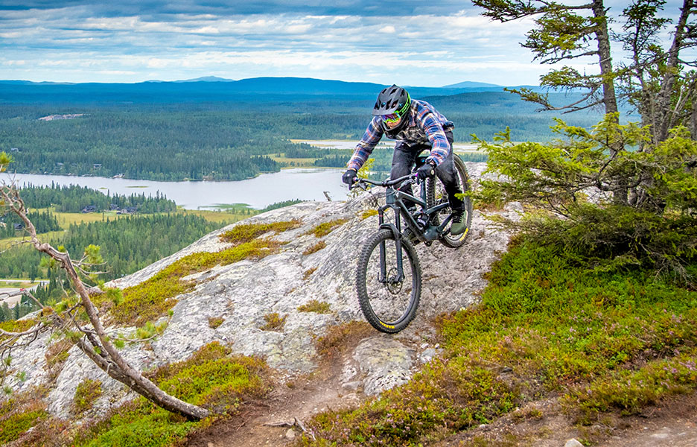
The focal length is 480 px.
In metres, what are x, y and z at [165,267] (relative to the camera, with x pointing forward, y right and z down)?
(17.28, -6.56, 1.56)

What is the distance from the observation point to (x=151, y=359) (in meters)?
10.1

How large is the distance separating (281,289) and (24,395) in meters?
6.01

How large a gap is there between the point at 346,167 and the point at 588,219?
469cm

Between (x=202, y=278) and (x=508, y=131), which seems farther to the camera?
(x=202, y=278)

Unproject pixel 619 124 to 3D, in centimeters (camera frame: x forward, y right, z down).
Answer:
(799, 450, -164)

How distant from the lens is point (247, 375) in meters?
8.73

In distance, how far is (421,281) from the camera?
10297mm

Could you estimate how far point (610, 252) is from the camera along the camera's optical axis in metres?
9.09

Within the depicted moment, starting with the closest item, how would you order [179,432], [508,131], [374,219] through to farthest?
1. [179,432]
2. [508,131]
3. [374,219]

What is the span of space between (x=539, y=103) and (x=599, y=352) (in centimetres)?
1116

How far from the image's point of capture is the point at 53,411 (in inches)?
371

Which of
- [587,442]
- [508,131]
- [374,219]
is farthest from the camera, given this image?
[374,219]

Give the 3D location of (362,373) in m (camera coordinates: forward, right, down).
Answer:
(8.16, 0.23, 2.54)

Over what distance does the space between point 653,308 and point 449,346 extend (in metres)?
3.30

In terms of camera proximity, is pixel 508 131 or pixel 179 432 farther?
pixel 508 131

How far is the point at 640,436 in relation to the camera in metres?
5.37

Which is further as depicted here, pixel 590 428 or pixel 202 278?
pixel 202 278

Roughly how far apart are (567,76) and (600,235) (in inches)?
294

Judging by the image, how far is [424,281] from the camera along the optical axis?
1070 centimetres

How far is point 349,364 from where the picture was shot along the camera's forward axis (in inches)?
337

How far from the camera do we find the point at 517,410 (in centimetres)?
634

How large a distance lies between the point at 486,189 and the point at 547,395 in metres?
3.99
